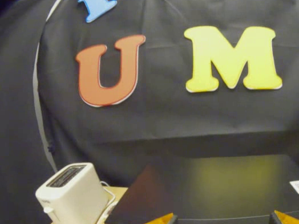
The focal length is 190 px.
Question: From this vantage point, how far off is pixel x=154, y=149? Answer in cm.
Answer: Roughly 65.3 cm.

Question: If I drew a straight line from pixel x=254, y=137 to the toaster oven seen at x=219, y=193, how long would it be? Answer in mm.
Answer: It comes to 405 mm.

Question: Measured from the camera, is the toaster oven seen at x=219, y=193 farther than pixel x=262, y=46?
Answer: no

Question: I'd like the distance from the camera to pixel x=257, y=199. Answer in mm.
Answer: Maybe 195 mm.

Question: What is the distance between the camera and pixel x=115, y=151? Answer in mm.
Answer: The camera is 702 mm from pixel x=115, y=151.

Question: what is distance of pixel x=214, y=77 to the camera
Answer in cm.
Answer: 60.2 cm from the camera.

